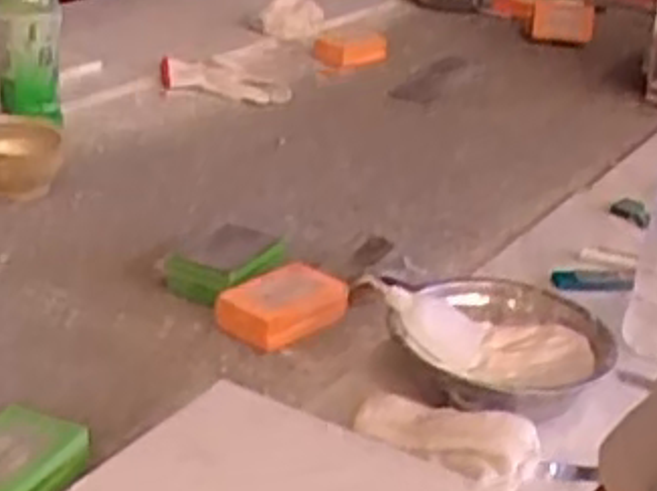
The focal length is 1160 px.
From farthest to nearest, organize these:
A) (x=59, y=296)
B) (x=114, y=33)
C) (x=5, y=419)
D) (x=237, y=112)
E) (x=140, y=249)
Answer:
(x=114, y=33) > (x=237, y=112) > (x=140, y=249) > (x=59, y=296) > (x=5, y=419)

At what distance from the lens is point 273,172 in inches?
47.80

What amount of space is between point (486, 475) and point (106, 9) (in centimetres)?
109.5

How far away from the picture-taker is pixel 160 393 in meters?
0.818

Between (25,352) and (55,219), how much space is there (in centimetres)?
23.7

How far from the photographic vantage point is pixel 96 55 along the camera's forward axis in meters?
1.454

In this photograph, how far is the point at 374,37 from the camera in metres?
1.718

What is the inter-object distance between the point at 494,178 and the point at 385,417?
56.1 centimetres

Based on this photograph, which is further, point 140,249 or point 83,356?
point 140,249

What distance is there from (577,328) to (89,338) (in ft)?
1.216

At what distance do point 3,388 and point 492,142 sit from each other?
30.43 inches

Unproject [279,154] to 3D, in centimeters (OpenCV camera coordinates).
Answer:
(-5.2, -9.8, 126.0)

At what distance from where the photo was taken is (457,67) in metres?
1.650

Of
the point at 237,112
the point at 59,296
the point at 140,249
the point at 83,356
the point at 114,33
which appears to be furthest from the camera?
the point at 114,33

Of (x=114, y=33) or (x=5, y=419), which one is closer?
(x=5, y=419)

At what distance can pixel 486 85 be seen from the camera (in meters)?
1.630

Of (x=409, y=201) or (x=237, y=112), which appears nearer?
(x=409, y=201)

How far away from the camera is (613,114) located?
59.36 inches

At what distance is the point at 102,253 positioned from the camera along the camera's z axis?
1.019 metres

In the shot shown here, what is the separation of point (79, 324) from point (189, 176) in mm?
323

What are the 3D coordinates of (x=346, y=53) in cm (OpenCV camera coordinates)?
(2.6, -26.6, 162.2)

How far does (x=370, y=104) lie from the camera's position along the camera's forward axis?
1.500m

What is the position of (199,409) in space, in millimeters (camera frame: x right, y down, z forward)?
(-83, 105, 747)
